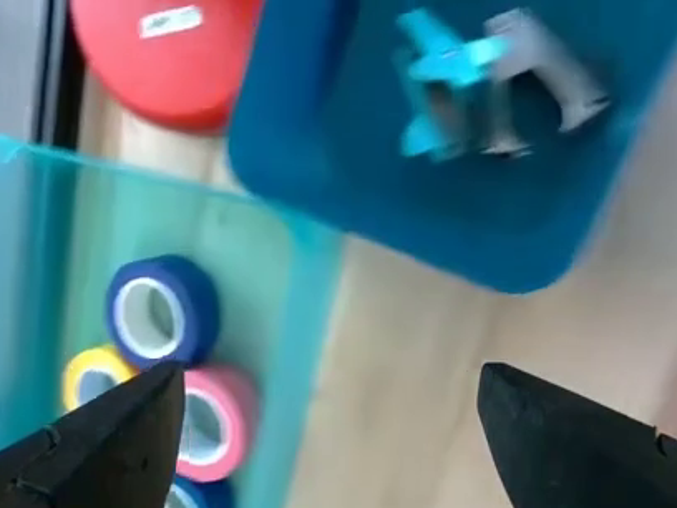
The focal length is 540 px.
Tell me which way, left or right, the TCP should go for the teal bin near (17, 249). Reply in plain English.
From the hand's current position, the teal bin near (17, 249) is to the left.
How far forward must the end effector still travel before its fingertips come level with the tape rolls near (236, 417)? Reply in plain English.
Depth-wise, along the approach, the tape rolls near (236, 417) lie in front of the fingers by 0.138 m.
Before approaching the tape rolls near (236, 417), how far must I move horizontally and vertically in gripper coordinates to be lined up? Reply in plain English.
The in-plane displacement from the gripper axis to the tape rolls near (236, 417) amounts to 0.035 m to the left and 0.090 m down.
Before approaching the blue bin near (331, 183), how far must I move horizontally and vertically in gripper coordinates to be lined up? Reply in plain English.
The sideways and vertical offset from the gripper's axis to the blue bin near (331, 183) is 0.010 m to the right and 0.023 m up.
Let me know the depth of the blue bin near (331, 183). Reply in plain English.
The photo places the blue bin near (331, 183) at a depth of 0.251 m.
